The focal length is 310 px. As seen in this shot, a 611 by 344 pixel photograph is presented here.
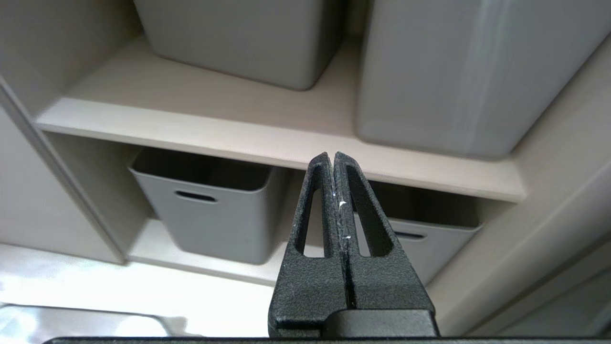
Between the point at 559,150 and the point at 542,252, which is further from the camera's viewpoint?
the point at 542,252

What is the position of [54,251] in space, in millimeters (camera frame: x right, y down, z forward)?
(-635, 204, 772)

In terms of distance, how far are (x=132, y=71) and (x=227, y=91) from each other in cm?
19.3

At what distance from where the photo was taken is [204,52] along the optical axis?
0.562m

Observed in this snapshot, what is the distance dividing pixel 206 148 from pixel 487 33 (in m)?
0.380

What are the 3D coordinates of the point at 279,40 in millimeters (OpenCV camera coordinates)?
(-43, -208, 495)

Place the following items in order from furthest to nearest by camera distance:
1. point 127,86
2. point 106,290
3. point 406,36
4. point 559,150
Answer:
1. point 106,290
2. point 127,86
3. point 559,150
4. point 406,36

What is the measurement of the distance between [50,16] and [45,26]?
0.068ft

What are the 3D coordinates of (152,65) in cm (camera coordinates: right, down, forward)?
(-29.8, -20.3, 60.0)

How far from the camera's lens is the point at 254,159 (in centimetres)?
45.8

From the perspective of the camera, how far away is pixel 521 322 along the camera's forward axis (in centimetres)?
48.3

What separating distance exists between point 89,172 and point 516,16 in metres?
0.703

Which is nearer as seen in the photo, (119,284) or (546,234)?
(546,234)

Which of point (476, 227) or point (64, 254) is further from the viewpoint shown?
point (64, 254)

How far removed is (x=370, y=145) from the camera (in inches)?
18.81

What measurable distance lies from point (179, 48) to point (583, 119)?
62.4 cm

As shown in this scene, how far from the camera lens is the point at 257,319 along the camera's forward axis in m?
0.712

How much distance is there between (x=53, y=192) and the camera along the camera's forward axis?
1.859ft

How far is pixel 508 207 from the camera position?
47.7 cm

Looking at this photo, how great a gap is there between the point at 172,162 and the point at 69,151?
18.7cm

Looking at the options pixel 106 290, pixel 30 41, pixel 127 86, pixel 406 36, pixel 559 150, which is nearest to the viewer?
pixel 406 36

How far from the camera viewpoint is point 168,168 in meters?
0.666

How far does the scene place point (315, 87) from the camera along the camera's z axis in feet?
1.903
